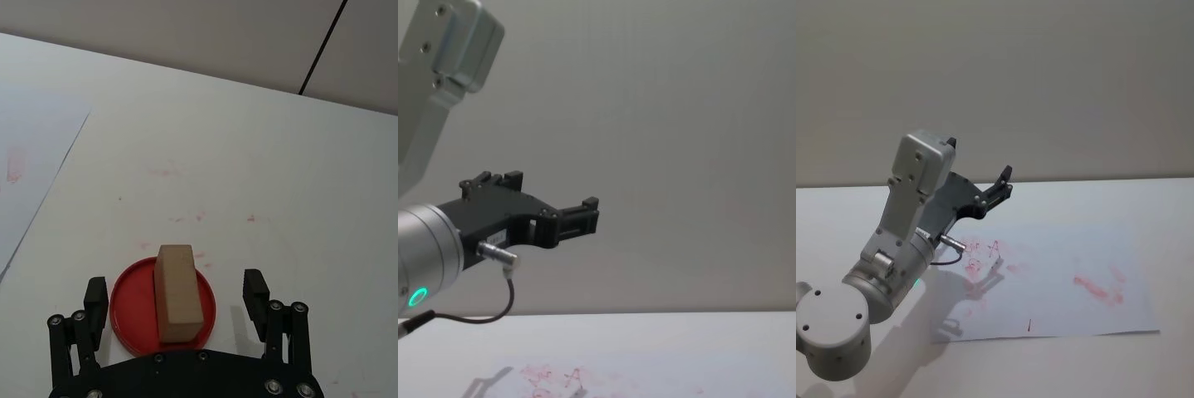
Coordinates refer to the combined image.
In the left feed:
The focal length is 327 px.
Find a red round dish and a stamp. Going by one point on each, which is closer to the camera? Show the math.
Red round dish: pixel (128, 308), depth ≈ 20.8 cm
Stamp: pixel (175, 292), depth ≈ 18.4 cm
Compare the depths: 18.4 < 20.8
Answer: stamp
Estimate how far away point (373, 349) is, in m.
0.226
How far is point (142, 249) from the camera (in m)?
0.247
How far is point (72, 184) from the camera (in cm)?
27.2
